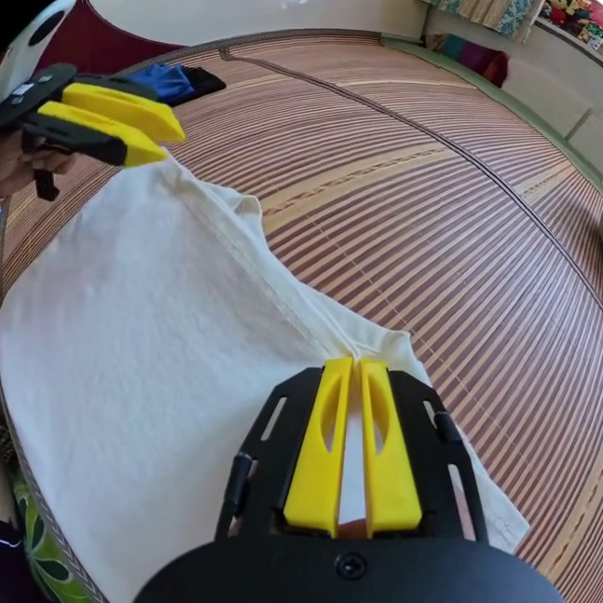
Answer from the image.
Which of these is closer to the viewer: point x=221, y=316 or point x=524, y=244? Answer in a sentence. Of point x=221, y=316 and point x=524, y=244, the lower depth value goes to point x=221, y=316.
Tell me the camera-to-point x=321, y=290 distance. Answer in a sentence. Point x=321, y=290 lies at roughly 30.3 centimeters from the camera.
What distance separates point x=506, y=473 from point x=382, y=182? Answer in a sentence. distance from point x=506, y=473 to point x=382, y=182 is roughly 46.5 centimeters
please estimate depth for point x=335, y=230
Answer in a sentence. Along the camera's viewing axis, point x=335, y=230 is 35.0 centimeters out.
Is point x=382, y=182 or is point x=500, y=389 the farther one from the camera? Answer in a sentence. Of point x=382, y=182 and point x=500, y=389, the one with the larger depth is point x=382, y=182.
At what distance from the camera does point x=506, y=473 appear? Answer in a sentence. The range from the camera to point x=506, y=473 is 19.4 centimeters.
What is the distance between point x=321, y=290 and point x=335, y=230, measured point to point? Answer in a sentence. The estimated distance from point x=335, y=230 to point x=321, y=290 is 9.8 centimeters.
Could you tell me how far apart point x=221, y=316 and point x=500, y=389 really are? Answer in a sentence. The distance of point x=221, y=316 from point x=500, y=389 is about 34.1 centimeters.
